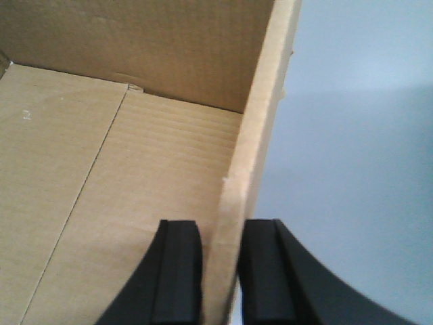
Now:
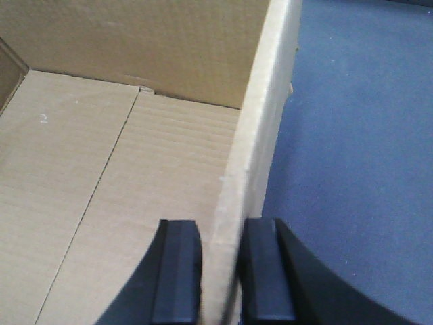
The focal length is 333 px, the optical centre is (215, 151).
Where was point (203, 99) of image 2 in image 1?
[192, 100]
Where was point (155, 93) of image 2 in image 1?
[144, 92]
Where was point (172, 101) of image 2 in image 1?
[159, 101]
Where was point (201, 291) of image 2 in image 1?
moved
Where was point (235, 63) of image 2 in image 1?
[227, 66]
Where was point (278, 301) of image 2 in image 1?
on the gripper
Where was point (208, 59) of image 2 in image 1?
[199, 60]
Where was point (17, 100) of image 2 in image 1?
out of view
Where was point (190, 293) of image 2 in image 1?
on the gripper
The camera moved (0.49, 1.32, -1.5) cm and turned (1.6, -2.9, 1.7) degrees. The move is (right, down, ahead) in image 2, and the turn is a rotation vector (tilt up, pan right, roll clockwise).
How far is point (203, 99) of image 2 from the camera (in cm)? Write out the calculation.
Same point in image 1: (192, 100)
Lens distortion: small
Without the rotation = (192, 100) rotated by (-1.6, 2.9, -1.7) degrees = (208, 110)
Shift in y = 110 - 99 = 11 px
Pixels from centre = 110 - 151 = -41 px
Depth = (focal length × move down - pixels from centre × move ahead) / shift = (333 × 1.32 - (-41) × (-1.5)) / 11 = (439.56 - 61.5) / 11 = 378.06 / 11 = 34.4 cm
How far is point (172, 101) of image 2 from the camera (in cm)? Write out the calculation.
Same point in image 1: (159, 101)
Lens distortion: small
Without the rotation = (159, 101) rotated by (-1.6, 2.9, -1.7) degrees = (175, 112)
Shift in y = 112 - 101 = 11 px
Pixels from centre = 112 - 151 = -39 px
Depth = (focal length × move down - pixels from centre × move ahead) / shift = (333 × 1.32 - (-39) × (-1.5)) / 11 = (439.56 - 58.5) / 11 = 381.06 / 11 = 34.6 cm
